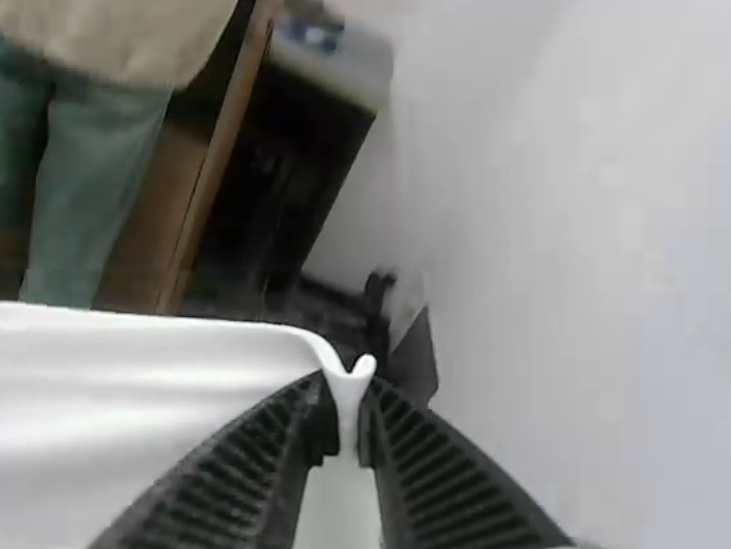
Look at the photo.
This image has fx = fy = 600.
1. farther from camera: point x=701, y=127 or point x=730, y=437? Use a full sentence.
Of point x=701, y=127 and point x=730, y=437, the one with the larger depth is point x=701, y=127.
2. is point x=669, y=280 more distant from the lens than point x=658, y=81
no
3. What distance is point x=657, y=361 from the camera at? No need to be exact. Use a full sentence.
The camera sees point x=657, y=361 at a depth of 62 centimeters.
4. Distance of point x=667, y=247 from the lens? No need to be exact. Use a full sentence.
In camera coordinates, point x=667, y=247 has a depth of 65 centimeters.
